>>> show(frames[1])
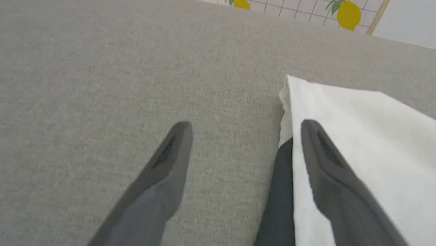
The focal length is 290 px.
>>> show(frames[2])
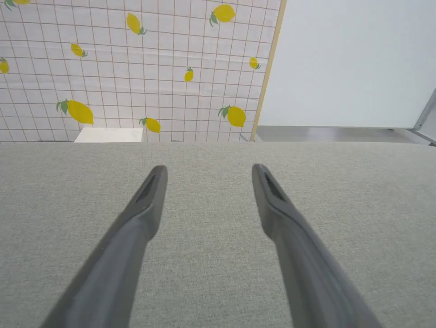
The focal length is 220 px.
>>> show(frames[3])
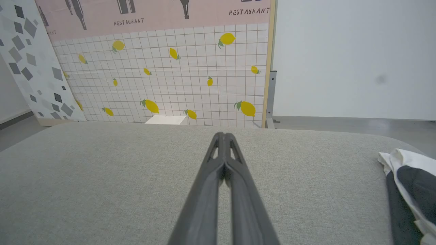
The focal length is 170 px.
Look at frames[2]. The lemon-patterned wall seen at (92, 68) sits 0.700 m from the camera.
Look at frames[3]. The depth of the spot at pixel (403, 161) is 0.262 m.
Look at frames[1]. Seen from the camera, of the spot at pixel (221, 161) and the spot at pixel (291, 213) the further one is the spot at pixel (221, 161).
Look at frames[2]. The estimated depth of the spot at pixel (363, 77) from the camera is 1.170 m.
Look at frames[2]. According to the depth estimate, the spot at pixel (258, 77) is 0.854 m from the camera.
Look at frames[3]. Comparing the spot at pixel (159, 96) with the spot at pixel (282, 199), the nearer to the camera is the spot at pixel (282, 199).
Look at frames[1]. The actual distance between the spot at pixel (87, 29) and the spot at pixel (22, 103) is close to 0.116 m.
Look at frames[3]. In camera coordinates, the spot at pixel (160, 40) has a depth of 0.854 m.
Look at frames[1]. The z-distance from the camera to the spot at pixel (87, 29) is 0.300 m.
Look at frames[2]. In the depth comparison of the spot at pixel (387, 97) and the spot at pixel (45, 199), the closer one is the spot at pixel (45, 199).
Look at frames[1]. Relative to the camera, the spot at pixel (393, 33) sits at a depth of 1.074 m.
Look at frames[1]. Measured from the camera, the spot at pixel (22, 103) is 0.218 m away.
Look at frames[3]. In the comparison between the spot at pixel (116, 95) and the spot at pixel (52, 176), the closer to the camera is the spot at pixel (52, 176).
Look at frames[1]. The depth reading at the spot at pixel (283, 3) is 0.869 m.
